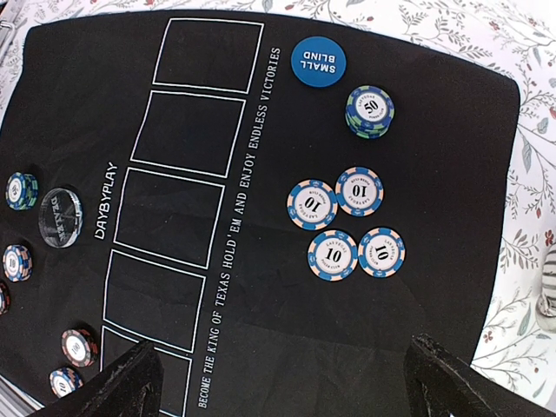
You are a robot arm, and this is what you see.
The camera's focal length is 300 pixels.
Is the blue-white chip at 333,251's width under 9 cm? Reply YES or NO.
YES
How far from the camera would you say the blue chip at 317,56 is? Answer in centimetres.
23.6 cm
